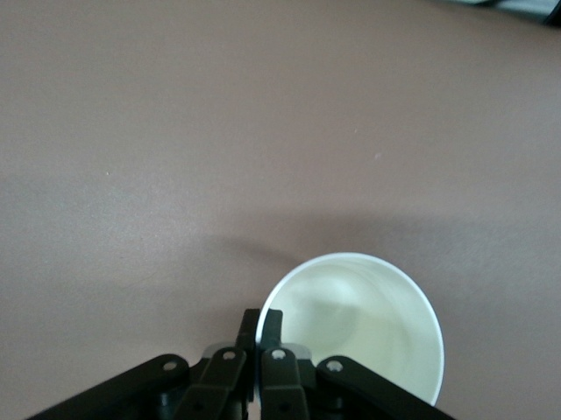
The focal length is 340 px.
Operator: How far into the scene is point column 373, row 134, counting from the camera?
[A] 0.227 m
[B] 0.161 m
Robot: A
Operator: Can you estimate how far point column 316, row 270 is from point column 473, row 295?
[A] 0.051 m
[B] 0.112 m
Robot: B
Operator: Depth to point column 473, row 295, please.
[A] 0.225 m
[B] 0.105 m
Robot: A
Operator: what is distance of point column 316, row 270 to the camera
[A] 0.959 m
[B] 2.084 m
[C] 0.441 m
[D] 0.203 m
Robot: D
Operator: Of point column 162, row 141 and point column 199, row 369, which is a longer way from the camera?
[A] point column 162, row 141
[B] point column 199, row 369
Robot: A
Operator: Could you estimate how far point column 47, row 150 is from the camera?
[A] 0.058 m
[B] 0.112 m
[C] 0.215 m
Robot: C
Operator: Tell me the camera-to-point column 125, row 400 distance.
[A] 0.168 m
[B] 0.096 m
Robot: B
